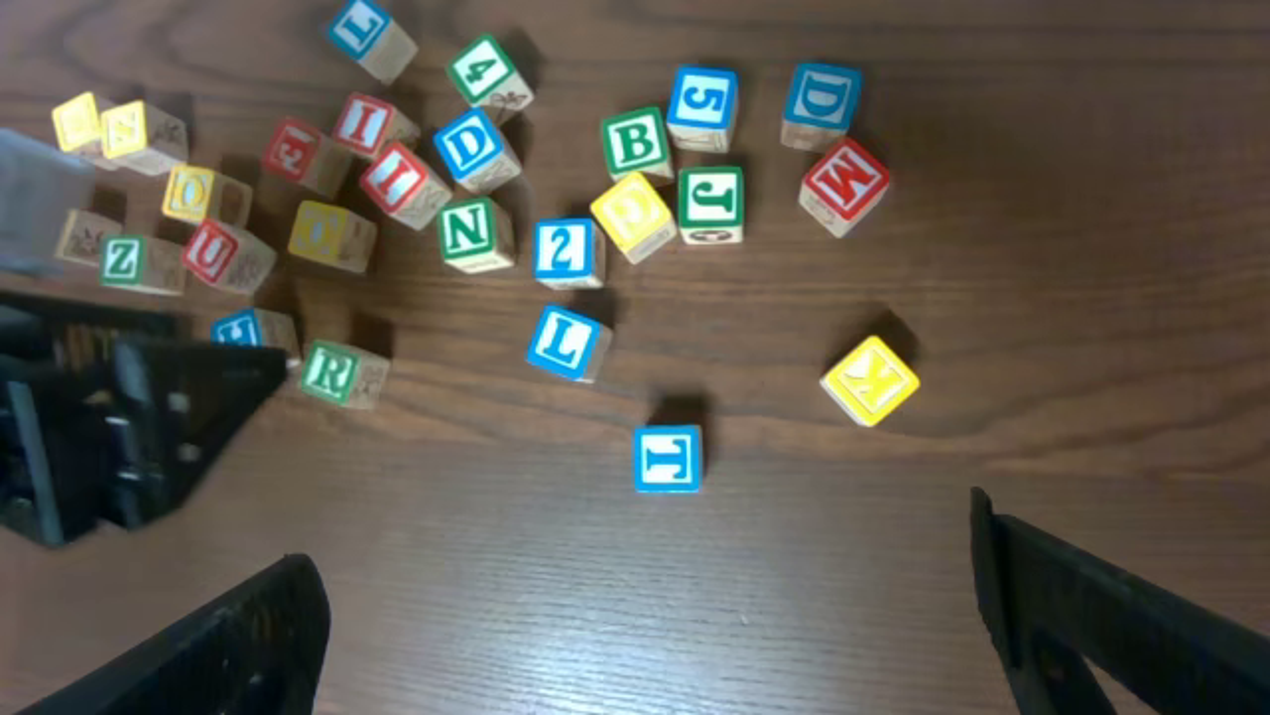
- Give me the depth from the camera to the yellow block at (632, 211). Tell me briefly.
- Maybe 31.5 centimeters.
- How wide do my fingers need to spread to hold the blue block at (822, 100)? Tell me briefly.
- Somewhere near 3.1 centimeters.
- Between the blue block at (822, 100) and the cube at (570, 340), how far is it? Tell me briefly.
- Roughly 16.5 centimeters in a straight line.
